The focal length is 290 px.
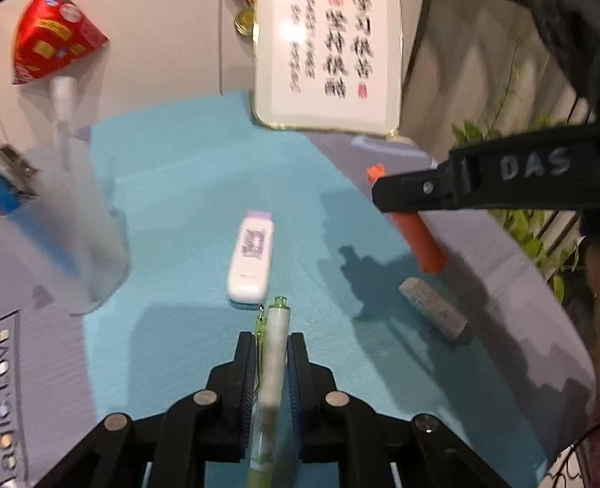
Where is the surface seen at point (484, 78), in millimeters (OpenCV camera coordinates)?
(489, -440, 562)

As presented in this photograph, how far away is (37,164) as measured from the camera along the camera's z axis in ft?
0.39

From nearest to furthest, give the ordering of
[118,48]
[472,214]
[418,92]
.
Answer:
[472,214] → [118,48] → [418,92]

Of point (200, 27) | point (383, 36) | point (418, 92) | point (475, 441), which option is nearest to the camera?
point (475, 441)

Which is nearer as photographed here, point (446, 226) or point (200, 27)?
point (446, 226)

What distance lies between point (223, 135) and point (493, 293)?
319mm

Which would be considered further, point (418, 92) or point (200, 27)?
point (418, 92)

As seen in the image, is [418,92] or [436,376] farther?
[418,92]

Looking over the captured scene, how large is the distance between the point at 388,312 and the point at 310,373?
11.0 cm

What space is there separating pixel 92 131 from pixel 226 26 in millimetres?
358

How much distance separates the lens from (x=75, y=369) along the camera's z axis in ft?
0.41

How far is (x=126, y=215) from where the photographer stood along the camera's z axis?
21.3 cm

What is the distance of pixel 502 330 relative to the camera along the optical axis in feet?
0.60

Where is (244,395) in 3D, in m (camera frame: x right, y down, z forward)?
(-0.016, 0.044, 0.077)

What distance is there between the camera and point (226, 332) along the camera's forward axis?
0.16 m

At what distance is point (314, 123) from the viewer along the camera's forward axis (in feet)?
1.11

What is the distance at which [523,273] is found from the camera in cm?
23.1

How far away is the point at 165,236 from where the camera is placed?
0.670ft

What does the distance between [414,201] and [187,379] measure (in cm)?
14.5

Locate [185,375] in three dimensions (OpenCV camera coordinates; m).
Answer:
(-0.062, 0.071, 0.139)

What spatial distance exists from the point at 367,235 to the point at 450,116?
0.71m

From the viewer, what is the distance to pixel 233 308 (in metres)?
0.17

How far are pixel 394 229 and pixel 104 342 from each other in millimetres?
233
